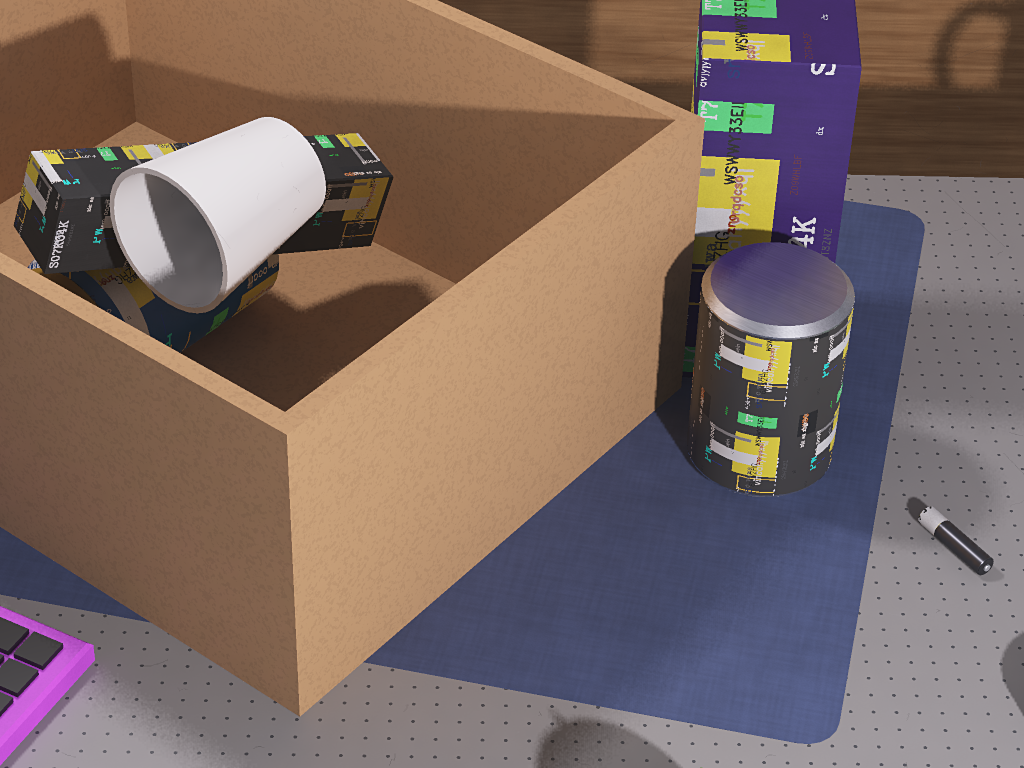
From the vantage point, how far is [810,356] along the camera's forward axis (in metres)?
1.18

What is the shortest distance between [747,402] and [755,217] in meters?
0.10

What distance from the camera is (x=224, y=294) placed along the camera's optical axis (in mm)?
1155

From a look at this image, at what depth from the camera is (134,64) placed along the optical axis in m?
1.45

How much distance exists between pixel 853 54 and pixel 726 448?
0.20 metres

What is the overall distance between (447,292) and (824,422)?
232mm

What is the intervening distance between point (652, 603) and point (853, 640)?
0.10 meters

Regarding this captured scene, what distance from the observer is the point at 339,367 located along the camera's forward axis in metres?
1.31

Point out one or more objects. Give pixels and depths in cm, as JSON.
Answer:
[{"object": "battery", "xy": [956, 540], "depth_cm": 121.0}, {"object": "cup", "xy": [235, 198], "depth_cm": 114.8}]

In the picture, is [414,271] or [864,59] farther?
[864,59]

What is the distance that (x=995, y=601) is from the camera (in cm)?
119.1

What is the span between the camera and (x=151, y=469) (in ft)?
3.60

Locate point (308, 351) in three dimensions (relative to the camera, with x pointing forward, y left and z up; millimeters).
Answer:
(1318, 108, 17)

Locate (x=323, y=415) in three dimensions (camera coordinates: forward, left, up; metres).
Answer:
(1.031, 0.078, -0.013)

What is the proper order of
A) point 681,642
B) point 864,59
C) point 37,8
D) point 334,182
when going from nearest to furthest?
point 681,642 → point 334,182 → point 37,8 → point 864,59

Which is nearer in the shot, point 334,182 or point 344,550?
point 344,550

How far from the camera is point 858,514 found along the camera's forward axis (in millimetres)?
1236

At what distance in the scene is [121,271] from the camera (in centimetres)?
124.3
